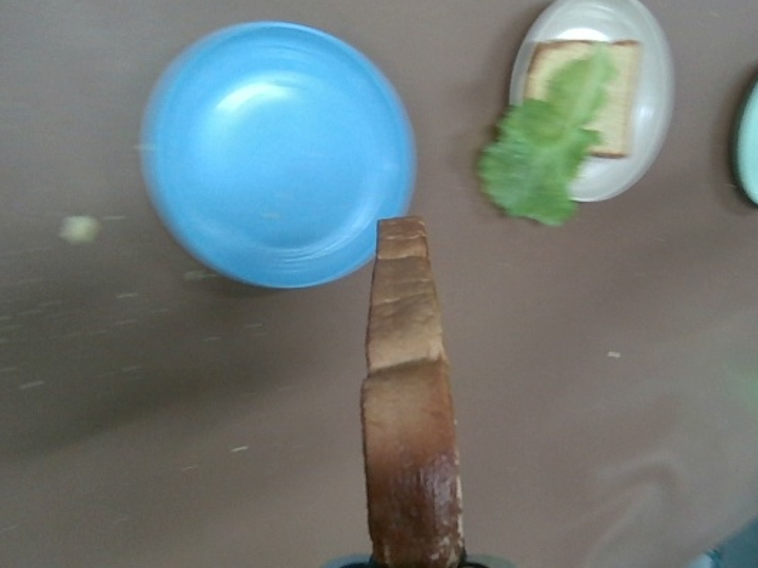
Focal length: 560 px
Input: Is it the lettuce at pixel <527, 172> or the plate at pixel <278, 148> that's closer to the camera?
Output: the plate
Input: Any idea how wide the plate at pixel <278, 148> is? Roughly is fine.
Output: 21 centimetres
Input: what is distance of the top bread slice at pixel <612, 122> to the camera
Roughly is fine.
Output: 58 centimetres
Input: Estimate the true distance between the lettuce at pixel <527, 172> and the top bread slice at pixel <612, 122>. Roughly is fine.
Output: 13 centimetres
